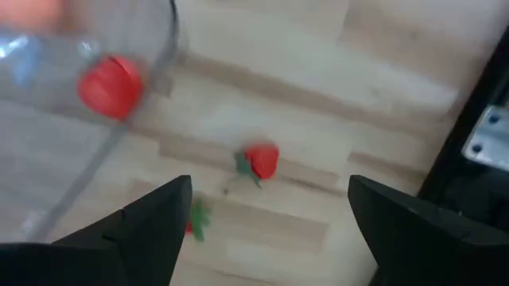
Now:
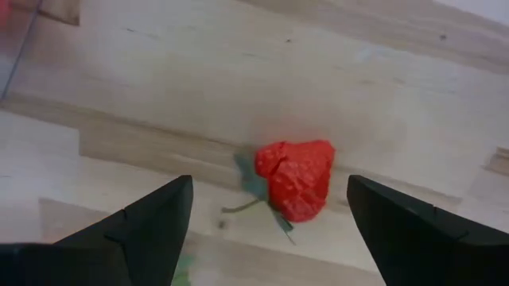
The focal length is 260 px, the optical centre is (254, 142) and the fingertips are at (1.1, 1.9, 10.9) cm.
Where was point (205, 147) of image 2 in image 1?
[220, 150]
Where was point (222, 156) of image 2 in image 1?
[227, 154]
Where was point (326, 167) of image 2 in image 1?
[275, 159]
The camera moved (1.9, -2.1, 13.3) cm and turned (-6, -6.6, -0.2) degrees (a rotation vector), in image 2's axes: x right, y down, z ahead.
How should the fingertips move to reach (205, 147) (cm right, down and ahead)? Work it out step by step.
Same point in image 1: (220, 150)
Lens distortion: small
Without the rotation = (220, 150) rotated by (6, 6.6, 0.2) degrees = (250, 123)
Shift in x = 250 - 205 = 45 px
Pixels from centre = 250 - 254 = -4 px
Depth = (focal length × move right - pixels from centre × move ahead) / shift = (260 × 1.9 - (-4) × 13.3) / 45 = (494 - (-53.2)) / 45 = 547.2 / 45 = 12.2 cm
Right of the camera = (x - centre x) × depth / focal length = (205 - 254) × 12.2 / 260 = -2.3 cm
Down from the camera = (y - centre y) × depth / focal length = (147 - 142) × 12.2 / 260 = 0.2 cm
From the fingertips = (right, down, depth) - fingertips = (-2.3, 0.2, 12.2) - (1.1, 1.9, 10.9) = (-3.4, -1.7, 1.3) cm
Would the fingertips close on that exact spot? no
